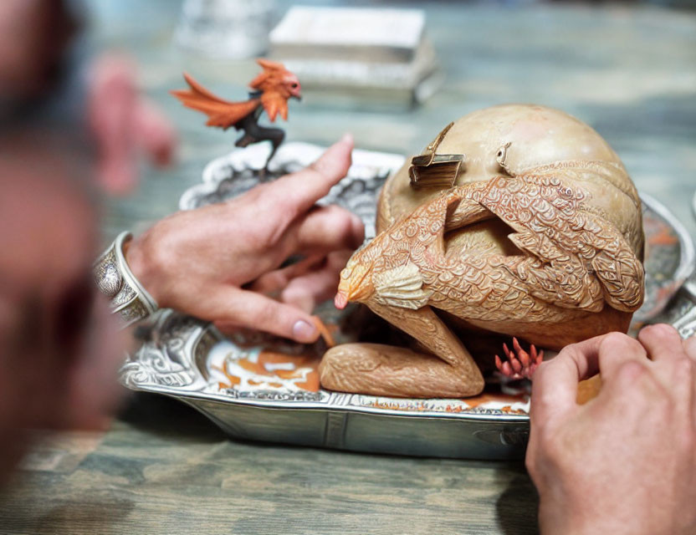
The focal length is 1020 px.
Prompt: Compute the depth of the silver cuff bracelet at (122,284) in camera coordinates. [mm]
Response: 727

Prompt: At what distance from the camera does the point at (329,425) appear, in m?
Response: 0.723

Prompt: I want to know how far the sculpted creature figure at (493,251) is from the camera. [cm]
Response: 68.5

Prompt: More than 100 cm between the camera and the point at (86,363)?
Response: Nope

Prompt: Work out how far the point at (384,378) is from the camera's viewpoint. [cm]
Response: 72.1

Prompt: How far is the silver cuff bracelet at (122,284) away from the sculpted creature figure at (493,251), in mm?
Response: 262

